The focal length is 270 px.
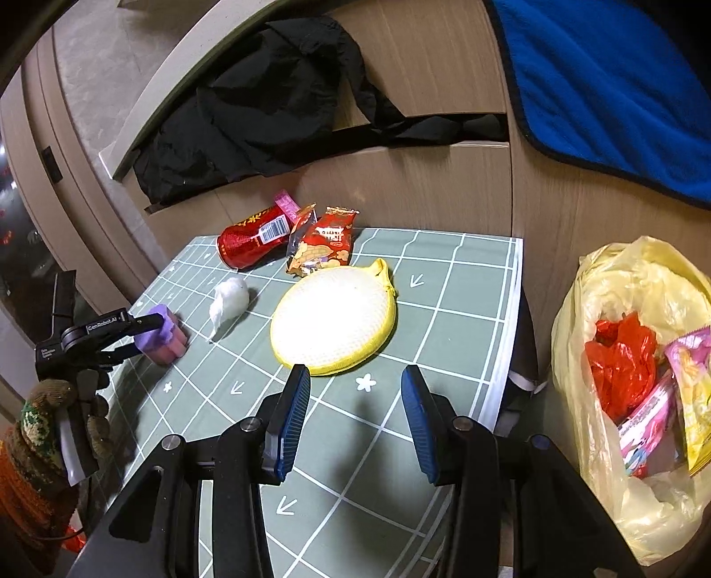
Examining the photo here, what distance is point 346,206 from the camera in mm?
310

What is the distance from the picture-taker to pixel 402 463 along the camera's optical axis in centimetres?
13.4

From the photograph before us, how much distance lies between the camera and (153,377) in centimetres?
25.0

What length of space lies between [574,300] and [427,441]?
0.17 metres

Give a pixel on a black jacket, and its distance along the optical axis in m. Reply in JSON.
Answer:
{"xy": [267, 107], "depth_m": 0.237}

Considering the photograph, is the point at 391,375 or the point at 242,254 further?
the point at 242,254

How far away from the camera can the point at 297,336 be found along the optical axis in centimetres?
20.7

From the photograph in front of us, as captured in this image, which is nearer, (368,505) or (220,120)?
(368,505)

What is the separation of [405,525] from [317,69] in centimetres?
34.0

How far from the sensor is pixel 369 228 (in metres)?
0.32

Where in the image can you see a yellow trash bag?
[631, 285]

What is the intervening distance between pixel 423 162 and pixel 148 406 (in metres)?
0.38

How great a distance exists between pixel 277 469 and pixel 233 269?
13.41 inches

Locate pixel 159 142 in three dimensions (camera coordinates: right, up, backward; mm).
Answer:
(-356, 290, -342)

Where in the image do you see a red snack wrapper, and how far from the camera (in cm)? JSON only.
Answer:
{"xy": [322, 247], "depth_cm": 27.7}

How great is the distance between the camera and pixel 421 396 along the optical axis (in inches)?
3.65

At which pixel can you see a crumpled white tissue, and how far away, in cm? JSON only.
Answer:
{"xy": [229, 298], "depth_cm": 25.4}

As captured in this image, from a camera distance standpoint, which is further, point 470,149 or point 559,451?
point 470,149

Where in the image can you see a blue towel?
[600, 80]

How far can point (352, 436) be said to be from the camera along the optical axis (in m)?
0.15

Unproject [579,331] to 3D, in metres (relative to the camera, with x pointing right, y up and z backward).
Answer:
(0.155, -0.021, -0.140)

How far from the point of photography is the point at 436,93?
0.17m
